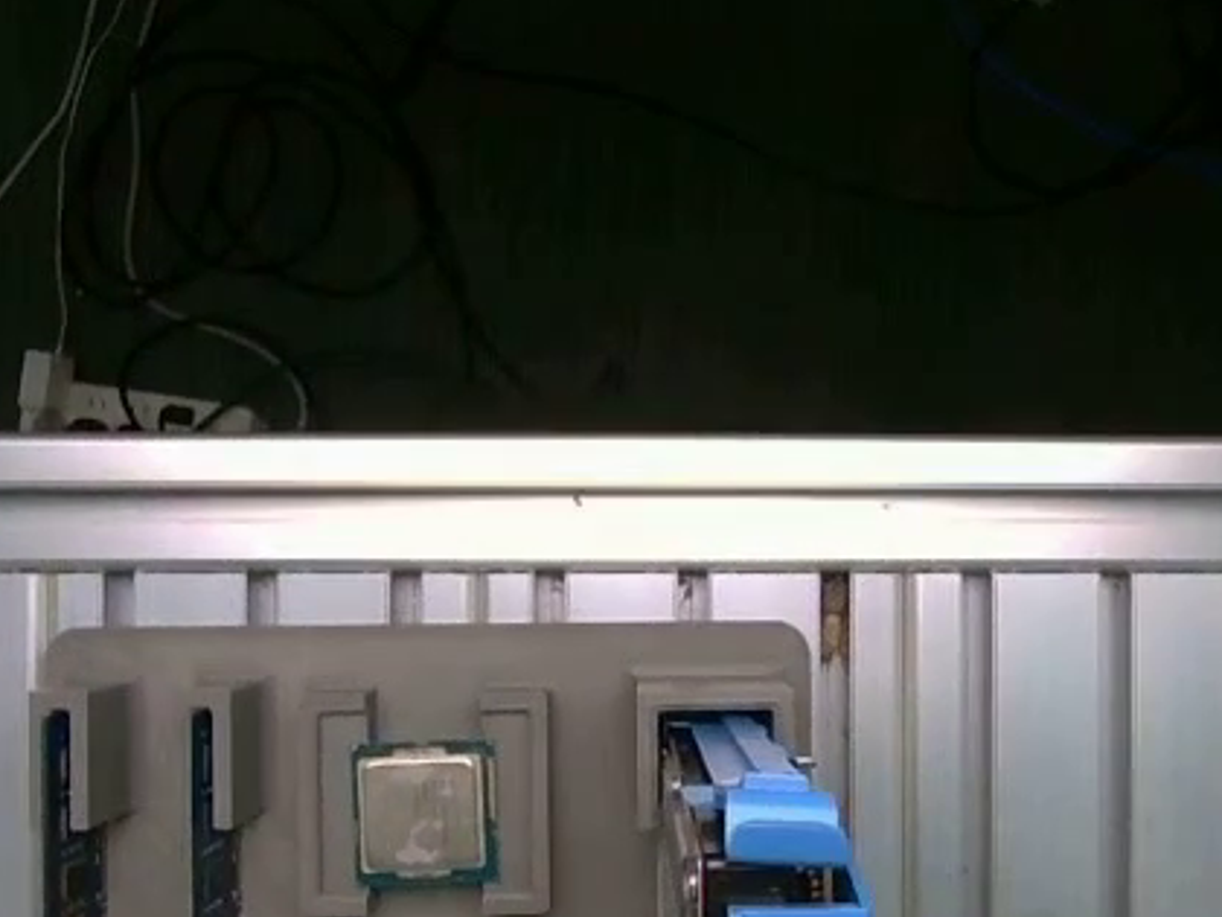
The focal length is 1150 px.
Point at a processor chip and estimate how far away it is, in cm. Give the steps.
Position in the image: (420, 796)
Edge pixels: (421, 747), (426, 884)
Size in pixels = √((426 - 421)² + (884 - 747)²) = 137 px
True size ≈ 3.6 cm
Distance = focal length × true size / size in pixels = 1150 × 3.6 / 137 = 30.2 cm
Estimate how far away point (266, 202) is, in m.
1.158
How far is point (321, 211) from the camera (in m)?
1.158
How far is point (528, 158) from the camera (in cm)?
115.9
